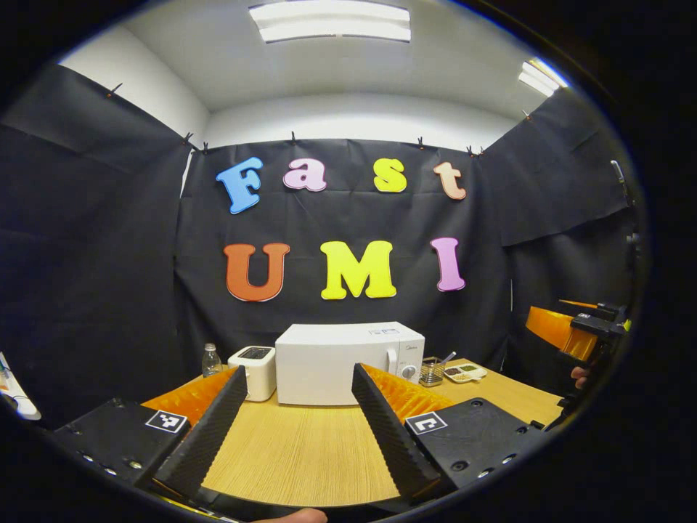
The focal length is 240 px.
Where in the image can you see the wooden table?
(300, 450)

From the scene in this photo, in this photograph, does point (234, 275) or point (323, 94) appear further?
point (323, 94)

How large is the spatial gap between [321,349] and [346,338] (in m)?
0.08

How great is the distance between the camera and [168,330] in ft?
2.50

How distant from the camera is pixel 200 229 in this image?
3.079ft

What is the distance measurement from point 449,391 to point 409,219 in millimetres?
886

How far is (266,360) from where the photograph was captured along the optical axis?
0.56 m

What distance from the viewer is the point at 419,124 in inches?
54.89

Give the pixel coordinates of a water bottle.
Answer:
[211, 359]

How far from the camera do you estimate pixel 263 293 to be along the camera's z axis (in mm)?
957

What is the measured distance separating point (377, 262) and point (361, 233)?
0.17 meters

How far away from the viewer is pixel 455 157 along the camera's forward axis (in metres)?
1.26

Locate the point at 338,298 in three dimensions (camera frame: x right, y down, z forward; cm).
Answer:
(-4.0, 18.3, 100.9)

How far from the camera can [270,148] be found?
3.710 ft

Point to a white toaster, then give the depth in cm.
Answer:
(255, 370), 52.7 cm

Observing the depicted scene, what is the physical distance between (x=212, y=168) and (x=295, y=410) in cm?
136.1

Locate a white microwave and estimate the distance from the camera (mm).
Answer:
[344,363], 535 mm

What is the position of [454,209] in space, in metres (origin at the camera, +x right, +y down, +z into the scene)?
(0.593, -0.317, 1.160)

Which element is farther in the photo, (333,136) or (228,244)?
(333,136)

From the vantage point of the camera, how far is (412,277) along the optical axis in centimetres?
105.3

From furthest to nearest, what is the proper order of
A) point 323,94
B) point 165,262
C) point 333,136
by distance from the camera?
point 323,94, point 333,136, point 165,262
